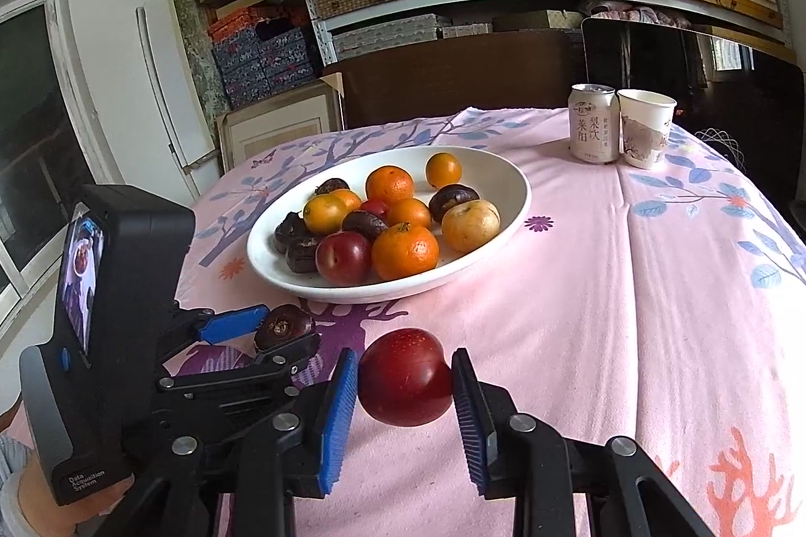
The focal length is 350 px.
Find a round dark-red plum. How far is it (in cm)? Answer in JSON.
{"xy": [404, 376], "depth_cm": 11.7}
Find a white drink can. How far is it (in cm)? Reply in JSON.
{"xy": [592, 121], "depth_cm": 31.9}
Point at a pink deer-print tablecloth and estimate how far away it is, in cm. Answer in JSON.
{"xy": [654, 309], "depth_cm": 17.6}
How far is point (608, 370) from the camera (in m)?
0.16
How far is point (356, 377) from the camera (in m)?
0.12
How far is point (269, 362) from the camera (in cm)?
16.5
